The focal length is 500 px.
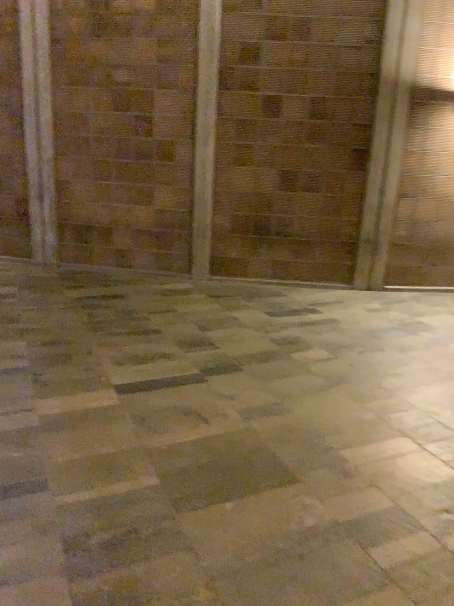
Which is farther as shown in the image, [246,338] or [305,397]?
[246,338]

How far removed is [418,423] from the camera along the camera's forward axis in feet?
9.36

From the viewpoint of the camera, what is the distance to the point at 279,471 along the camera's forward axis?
2.37 m

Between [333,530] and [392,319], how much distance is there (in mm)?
3042

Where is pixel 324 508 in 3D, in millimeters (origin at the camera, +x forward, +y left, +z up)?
(2121, -412, -895)

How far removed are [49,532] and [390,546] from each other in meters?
1.30

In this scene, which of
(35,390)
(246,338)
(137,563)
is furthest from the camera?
(246,338)

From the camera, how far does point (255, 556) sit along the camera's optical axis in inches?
73.2

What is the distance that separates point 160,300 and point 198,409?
7.07 ft

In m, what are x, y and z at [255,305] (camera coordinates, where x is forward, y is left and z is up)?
(4.91, -0.29, -0.09)

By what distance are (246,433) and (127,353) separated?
53.2 inches

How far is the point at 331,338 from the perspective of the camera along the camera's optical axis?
417 cm

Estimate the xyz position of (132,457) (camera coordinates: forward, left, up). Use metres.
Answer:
(2.43, 0.45, -0.77)

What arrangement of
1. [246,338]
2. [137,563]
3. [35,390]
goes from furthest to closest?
1. [246,338]
2. [35,390]
3. [137,563]

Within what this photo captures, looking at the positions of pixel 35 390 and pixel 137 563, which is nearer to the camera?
pixel 137 563

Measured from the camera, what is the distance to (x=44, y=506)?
206 centimetres

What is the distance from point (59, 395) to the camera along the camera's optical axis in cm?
301

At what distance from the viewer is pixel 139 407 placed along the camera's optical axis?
2.92 m

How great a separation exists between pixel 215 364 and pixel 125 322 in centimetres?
112

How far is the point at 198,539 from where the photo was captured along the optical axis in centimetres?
193

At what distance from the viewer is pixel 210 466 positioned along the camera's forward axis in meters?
2.38

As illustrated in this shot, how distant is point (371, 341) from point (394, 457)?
68.2 inches
